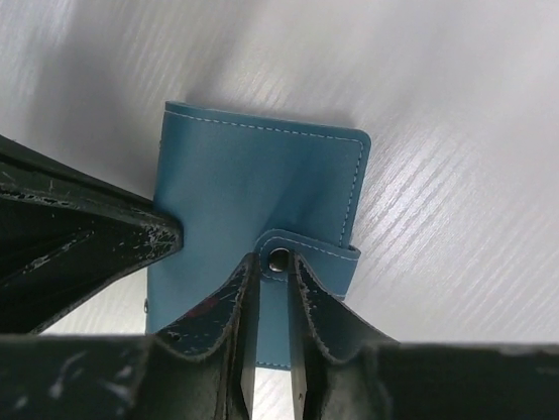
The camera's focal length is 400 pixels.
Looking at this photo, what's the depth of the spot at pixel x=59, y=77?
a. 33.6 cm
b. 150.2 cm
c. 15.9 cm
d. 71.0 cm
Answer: c
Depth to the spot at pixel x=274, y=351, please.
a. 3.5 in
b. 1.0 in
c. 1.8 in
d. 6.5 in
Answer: d
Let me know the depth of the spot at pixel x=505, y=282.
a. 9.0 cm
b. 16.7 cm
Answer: b
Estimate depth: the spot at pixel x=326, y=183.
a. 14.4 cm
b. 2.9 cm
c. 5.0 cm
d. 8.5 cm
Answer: a
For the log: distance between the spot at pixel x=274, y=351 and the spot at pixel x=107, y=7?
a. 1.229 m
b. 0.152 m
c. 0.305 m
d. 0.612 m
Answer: b
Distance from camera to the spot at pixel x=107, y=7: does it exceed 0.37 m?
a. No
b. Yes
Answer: a
